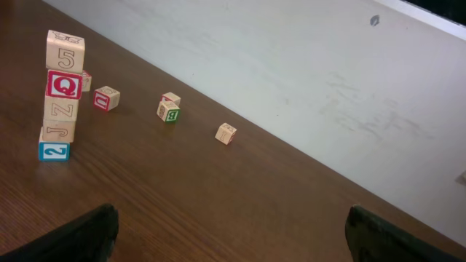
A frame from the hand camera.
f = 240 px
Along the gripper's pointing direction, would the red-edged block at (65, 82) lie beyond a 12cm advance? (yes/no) Yes
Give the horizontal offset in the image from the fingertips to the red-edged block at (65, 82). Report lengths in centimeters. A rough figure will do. left: 17
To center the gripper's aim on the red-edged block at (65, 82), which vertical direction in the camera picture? up
